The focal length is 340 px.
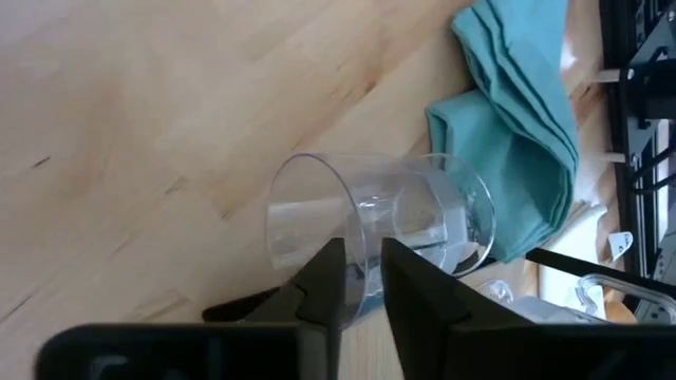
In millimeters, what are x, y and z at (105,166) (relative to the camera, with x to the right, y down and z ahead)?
(-84, -10, 125)

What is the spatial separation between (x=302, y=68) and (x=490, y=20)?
12.8 cm

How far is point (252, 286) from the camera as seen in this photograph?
0.169m

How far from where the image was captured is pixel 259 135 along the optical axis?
0.512 ft

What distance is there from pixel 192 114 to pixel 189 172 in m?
0.024

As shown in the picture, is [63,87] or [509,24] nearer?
[63,87]

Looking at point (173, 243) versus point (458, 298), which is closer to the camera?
point (458, 298)

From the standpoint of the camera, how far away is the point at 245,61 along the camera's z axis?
5.77 inches

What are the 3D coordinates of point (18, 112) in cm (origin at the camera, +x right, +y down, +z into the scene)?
(-10.2, -2.6, 10.9)

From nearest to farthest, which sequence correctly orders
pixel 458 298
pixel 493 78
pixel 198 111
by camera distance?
pixel 458 298 < pixel 198 111 < pixel 493 78

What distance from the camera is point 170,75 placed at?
0.132m

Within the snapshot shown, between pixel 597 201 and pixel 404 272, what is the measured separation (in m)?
0.439

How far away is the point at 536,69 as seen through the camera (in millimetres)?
231

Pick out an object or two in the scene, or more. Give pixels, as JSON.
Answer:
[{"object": "clear cup", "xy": [369, 228]}]

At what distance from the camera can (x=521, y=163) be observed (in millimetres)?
223

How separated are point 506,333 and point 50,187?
142 millimetres

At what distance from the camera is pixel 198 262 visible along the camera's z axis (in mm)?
151

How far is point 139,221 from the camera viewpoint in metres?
0.135
